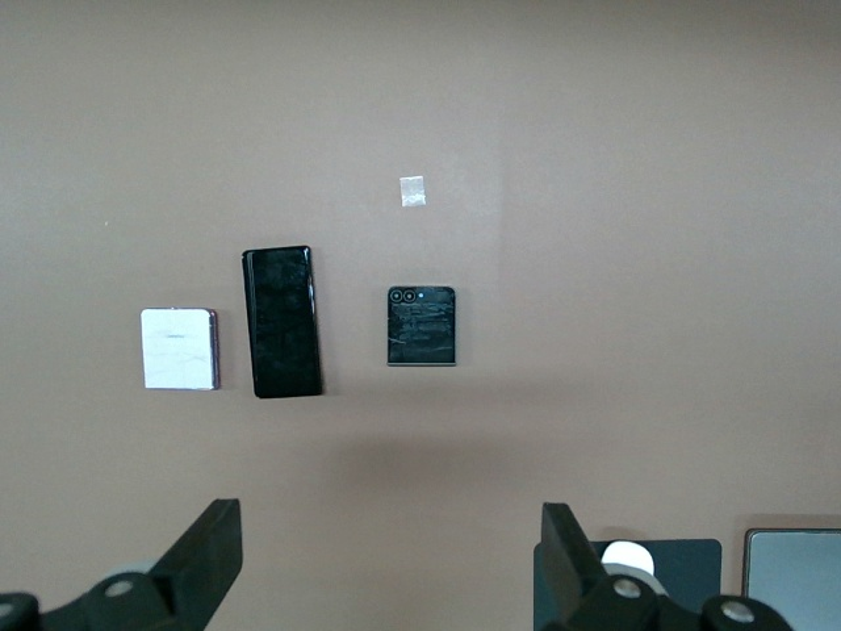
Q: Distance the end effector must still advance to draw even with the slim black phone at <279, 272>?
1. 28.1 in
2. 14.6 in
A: 2
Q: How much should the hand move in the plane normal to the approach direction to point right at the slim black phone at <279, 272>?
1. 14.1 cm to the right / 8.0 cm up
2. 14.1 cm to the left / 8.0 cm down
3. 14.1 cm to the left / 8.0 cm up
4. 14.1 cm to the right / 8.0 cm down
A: 3
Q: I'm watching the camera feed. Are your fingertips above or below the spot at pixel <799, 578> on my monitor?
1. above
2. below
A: 1
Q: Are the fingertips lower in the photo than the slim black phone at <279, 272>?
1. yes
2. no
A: 1
